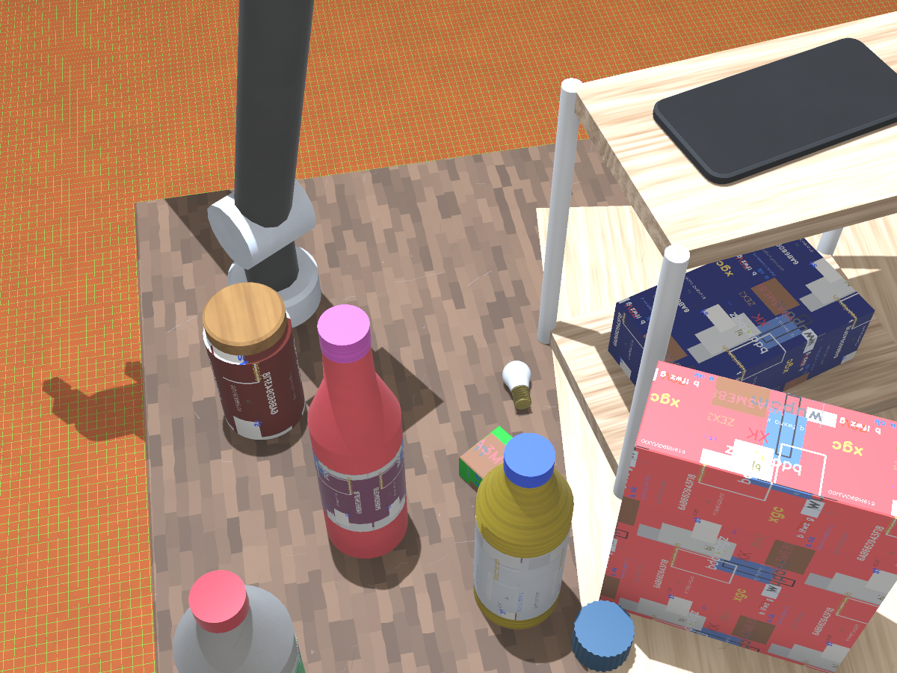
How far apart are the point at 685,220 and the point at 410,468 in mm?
312

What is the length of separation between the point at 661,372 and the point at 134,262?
1404mm

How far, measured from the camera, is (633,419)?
30.35 inches

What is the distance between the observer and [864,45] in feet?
2.46

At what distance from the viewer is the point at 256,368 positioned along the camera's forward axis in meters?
0.81

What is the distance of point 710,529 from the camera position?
678mm

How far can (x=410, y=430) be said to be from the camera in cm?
88.9

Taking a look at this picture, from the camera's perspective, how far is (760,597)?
0.72m

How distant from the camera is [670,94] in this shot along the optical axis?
732mm

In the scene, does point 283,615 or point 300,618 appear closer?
point 283,615

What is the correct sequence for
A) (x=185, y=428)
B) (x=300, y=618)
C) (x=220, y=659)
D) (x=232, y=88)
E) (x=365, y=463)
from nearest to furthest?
1. (x=220, y=659)
2. (x=365, y=463)
3. (x=300, y=618)
4. (x=185, y=428)
5. (x=232, y=88)

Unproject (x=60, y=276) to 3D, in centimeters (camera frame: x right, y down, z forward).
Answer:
(-63.8, -9.9, 188.8)

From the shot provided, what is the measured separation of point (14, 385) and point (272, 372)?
1079mm

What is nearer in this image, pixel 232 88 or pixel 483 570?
pixel 483 570

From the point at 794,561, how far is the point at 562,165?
0.984 ft

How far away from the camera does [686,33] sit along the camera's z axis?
227.9cm

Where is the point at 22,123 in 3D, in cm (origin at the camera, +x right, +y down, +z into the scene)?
(-78.9, -39.5, 212.0)
